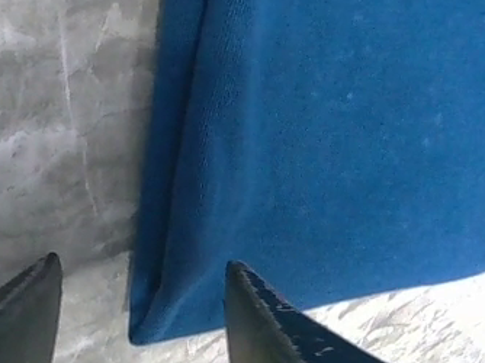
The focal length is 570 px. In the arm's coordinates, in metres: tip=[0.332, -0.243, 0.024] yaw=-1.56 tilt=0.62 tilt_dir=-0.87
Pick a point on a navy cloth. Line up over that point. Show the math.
Navy cloth: pixel (392, 68)
Where the gripper would land: (119, 246)
Error right in the image ~ 0.089 m
Error up in the image ~ 0.041 m
Image right, in the arm's axes = (cos(yaw), sin(yaw)) = (cos(-1.56), sin(-1.56)) = (0.011, -1.000)
Image up, in the arm's axes = (-sin(yaw), cos(yaw)) = (1.000, 0.011)
Move = error right * image right + error up * image up = 0.089 * (0.011, -1.000) + 0.041 * (1.000, 0.011) = (0.042, -0.089) m
Target = tip + move = (0.332, -0.243) + (0.042, -0.089) = (0.374, -0.332) m
Length of the move = sqrt(0.042**2 + (-0.089)**2) = 0.098 m
Lined up before the move (within 0.02 m)? 0.098 >= 0.02, so no
